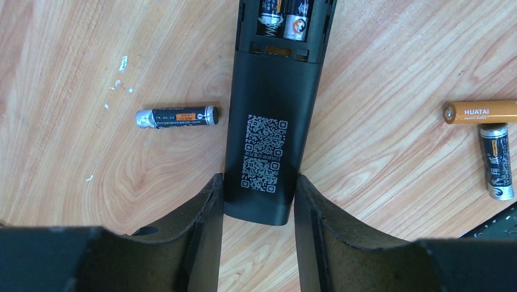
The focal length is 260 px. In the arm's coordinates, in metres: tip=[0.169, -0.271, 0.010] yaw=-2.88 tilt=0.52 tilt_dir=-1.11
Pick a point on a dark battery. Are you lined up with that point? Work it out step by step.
Dark battery: at (494, 131)
Where the gripper would land: (260, 179)
Offset right in the picture ≈ 0.110 m
Offset up in the picture ≈ 0.036 m
Picture right, in the arm's axes = (cos(yaw), sin(yaw)) = (cos(-2.88), sin(-2.88)) = (-0.966, -0.259)
Picture up, in the arm's axes = (-sin(yaw), cos(yaw)) = (0.259, -0.966)
Move = offset right × picture right + offset up × picture up = 0.110 × (-0.966, -0.259) + 0.036 × (0.259, -0.966) = (-0.097, -0.063) m
Goal = tip + move = (0.169, -0.271) + (-0.097, -0.063) = (0.072, -0.334) m
Distance to move = √((-0.097)² + (-0.063)²) = 0.116 m
Lined up (within 0.02 m)? 0.116 ≥ 0.02, so no
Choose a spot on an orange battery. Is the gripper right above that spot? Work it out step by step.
Orange battery: at (469, 112)
Where the gripper would land: (260, 179)
Offset right in the picture ≈ 0.096 m
Offset up in the picture ≈ 0.045 m
Picture right, in the arm's axes = (cos(yaw), sin(yaw)) = (cos(-2.88), sin(-2.88)) = (-0.966, -0.259)
Picture up, in the arm's axes = (-sin(yaw), cos(yaw)) = (0.259, -0.966)
Move = offset right × picture right + offset up × picture up = 0.096 × (-0.966, -0.259) + 0.045 × (0.259, -0.966) = (-0.081, -0.068) m
Goal = tip + move = (0.169, -0.271) + (-0.081, -0.068) = (0.088, -0.339) m
Distance to move = √((-0.081)² + (-0.068)²) = 0.106 m
Lined up (within 0.02 m)? 0.106 ≥ 0.02, so no
